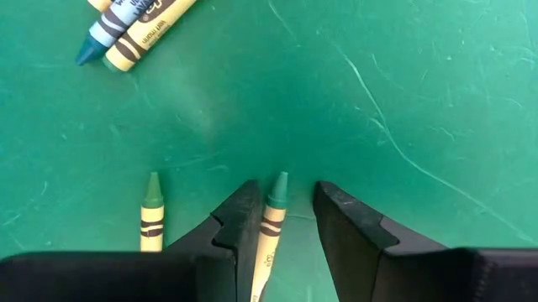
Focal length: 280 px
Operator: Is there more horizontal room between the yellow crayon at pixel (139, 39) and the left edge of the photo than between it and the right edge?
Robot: no
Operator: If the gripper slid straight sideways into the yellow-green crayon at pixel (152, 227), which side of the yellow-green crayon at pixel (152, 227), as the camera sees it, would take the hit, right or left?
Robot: right
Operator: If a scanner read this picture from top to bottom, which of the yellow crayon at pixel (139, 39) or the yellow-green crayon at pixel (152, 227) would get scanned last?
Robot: the yellow-green crayon
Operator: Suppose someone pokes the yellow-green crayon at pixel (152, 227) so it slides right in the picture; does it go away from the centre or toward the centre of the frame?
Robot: toward the centre
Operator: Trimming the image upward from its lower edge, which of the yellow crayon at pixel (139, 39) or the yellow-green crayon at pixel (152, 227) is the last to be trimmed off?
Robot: the yellow crayon
